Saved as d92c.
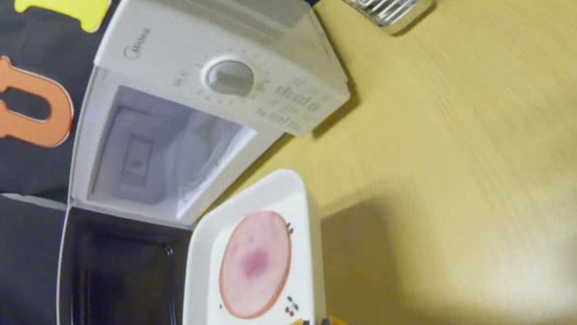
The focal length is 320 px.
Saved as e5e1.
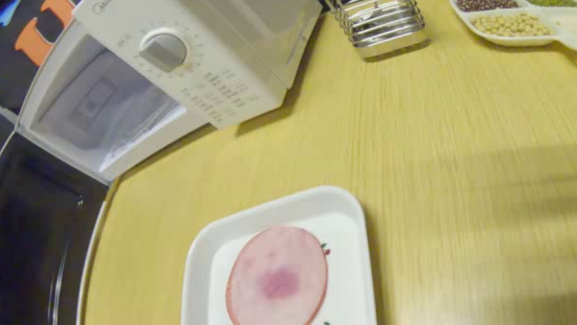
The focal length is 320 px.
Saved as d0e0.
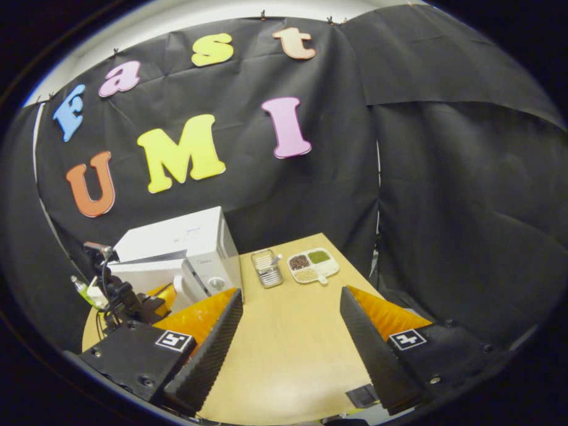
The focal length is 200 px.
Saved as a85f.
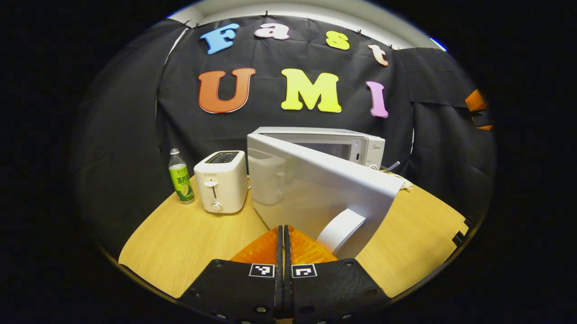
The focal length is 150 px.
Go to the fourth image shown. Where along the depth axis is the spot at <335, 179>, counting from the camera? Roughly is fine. Roughly 12 cm.
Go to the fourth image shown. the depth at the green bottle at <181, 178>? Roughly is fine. The camera is 33 cm from the green bottle at <181, 178>.
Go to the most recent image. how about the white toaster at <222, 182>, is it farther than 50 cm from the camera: No
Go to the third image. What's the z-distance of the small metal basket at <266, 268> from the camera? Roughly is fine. The depth is 62 cm.
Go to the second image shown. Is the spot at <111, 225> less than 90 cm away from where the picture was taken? Yes
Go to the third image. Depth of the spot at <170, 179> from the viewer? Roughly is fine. I'd estimate 72 cm.
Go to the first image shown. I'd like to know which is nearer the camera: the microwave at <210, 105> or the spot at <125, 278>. The microwave at <210, 105> sits closer.
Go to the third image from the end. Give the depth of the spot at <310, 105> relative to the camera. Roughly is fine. 29 cm.
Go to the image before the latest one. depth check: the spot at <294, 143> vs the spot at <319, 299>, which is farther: Farther: the spot at <294, 143>
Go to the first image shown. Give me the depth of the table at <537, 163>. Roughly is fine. Around 16 cm.
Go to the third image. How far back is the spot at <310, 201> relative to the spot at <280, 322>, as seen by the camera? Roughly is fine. Around 45 cm, I think.
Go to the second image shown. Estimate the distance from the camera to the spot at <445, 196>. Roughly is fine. Roughly 15 cm.
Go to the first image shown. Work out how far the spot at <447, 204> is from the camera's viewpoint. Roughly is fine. Estimated at 20 cm.
